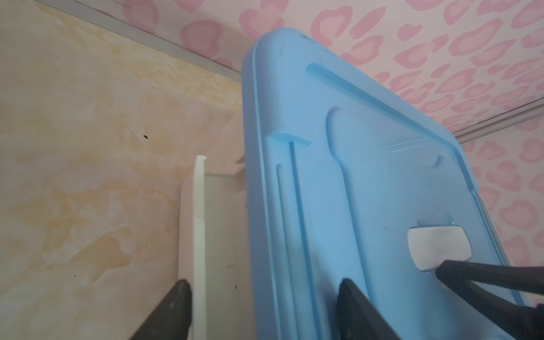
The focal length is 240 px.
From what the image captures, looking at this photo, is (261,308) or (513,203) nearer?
(261,308)

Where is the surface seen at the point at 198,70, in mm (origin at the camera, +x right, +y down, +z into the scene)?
(-99, -125, 316)

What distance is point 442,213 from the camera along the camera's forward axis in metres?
0.210

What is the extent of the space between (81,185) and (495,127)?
937mm

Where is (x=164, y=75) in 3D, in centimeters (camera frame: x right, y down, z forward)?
(-12.9, -10.6, 28.0)

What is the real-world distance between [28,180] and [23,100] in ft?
0.212

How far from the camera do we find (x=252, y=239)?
0.097 metres

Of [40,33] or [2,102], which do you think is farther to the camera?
[40,33]

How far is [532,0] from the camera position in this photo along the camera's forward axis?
1.184ft

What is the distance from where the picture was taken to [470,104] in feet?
2.021

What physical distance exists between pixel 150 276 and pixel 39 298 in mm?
72

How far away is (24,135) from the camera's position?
18.4 centimetres

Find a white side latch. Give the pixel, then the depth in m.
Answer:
[440,246], 0.179 m

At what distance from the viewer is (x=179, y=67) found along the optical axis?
0.297 metres

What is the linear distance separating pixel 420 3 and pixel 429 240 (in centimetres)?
32.4

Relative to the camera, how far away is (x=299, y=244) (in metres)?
0.096

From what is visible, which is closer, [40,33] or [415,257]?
[415,257]

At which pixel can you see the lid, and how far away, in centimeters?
[394,162], 17.7 centimeters

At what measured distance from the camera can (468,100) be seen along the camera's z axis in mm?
595
